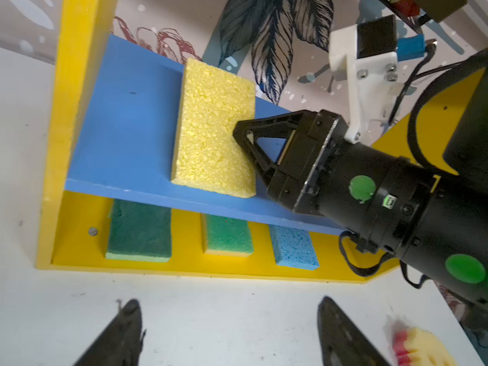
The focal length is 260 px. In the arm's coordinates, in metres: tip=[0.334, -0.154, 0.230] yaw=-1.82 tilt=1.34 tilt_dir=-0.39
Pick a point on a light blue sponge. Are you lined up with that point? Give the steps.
Light blue sponge: pixel (291, 241)
Spot straight below the gripper: below the image
Error right in the image ≈ 0.218 m
Error up in the image ≈ 0.189 m
Image right, in the arm's axes = (cos(yaw), sin(yaw)) = (cos(-1.82), sin(-1.82)) = (-0.247, -0.969)
Image up, in the arm's axes = (-sin(yaw), cos(yaw)) = (0.969, -0.247)
Move = error right · image right + error up · image up = 0.218 · (-0.247, -0.969) + 0.189 · (0.969, -0.247) = (0.129, -0.258) m
Target = tip + move = (0.334, -0.154) + (0.129, -0.258) = (0.463, -0.412) m
Length of the move = √(0.129² + (-0.258)²) = 0.288 m
Lined up (within 0.02 m)? 0.288 ≥ 0.02, so no
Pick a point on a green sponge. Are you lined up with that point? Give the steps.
Green sponge: pixel (140, 222)
Spot straight below the gripper: below the image
Error right in the image ≈ -0.012 m
Error up in the image ≈ 0.144 m
Image right, in the arm's axes = (cos(yaw), sin(yaw)) = (cos(-1.82), sin(-1.82)) = (-0.247, -0.969)
Image up, in the arm's axes = (-sin(yaw), cos(yaw)) = (0.969, -0.247)
Move = error right · image right + error up · image up = -0.012 · (-0.247, -0.969) + 0.144 · (0.969, -0.247) = (0.142, -0.024) m
Target = tip + move = (0.334, -0.154) + (0.142, -0.024) = (0.476, -0.178) m
Length of the move = √(0.142² + (-0.024)²) = 0.144 m
Lined up (within 0.02 m)? 0.144 ≥ 0.02, so no
